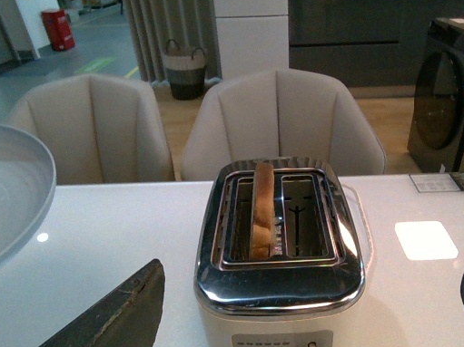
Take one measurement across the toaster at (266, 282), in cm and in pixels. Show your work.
Physical size ≈ 14.2 cm
Edges: (194, 282), (364, 282)
Apparent size = 364 - 194 = 170 px
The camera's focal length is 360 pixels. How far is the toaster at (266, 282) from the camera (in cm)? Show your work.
Depth = focal length * physical size / apparent size = 360 * 14.2 / 170 = 30.1 cm
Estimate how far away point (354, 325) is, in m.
0.308
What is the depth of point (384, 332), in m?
0.472
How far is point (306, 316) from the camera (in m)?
0.283
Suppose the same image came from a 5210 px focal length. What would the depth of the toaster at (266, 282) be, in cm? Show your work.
Depth = focal length * physical size / apparent size = 5210 * 14.2 / 170 = 435.2 cm
